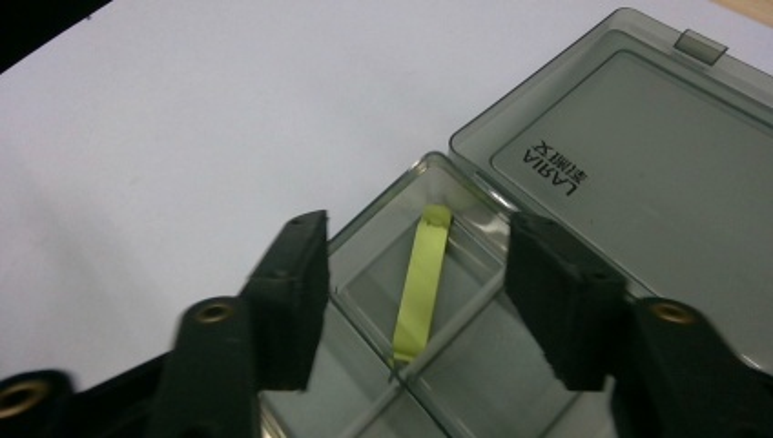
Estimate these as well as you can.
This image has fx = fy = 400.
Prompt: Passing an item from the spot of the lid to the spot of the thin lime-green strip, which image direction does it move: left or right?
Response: Left

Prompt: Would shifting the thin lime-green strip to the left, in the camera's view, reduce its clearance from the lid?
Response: No

